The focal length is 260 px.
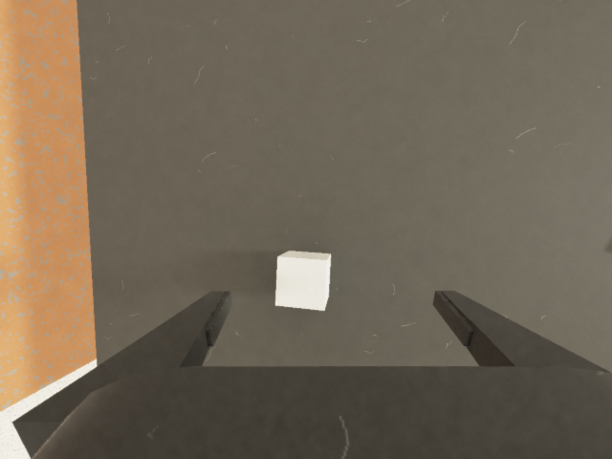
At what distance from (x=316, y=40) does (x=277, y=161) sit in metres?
0.078

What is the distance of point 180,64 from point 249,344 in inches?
7.77

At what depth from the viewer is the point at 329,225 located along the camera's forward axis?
16.8cm

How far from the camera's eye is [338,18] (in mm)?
163

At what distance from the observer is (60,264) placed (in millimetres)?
328

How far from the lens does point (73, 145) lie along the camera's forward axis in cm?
34.6

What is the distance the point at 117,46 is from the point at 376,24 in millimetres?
180

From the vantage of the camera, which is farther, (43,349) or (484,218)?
(43,349)

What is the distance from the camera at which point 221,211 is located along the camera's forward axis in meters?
0.180

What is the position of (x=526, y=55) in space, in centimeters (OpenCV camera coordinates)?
(12.2, -9.6, 14.7)

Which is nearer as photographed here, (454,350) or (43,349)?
(454,350)

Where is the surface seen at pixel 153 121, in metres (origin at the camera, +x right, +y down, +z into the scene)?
(-0.107, -0.076, 0.186)

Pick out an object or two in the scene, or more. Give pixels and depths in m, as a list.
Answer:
- block [303, 279]: 0.145 m

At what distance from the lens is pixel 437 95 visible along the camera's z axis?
155mm

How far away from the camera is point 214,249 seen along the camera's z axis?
0.182 meters

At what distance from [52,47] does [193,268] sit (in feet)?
1.206

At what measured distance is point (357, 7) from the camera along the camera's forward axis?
6.33 inches
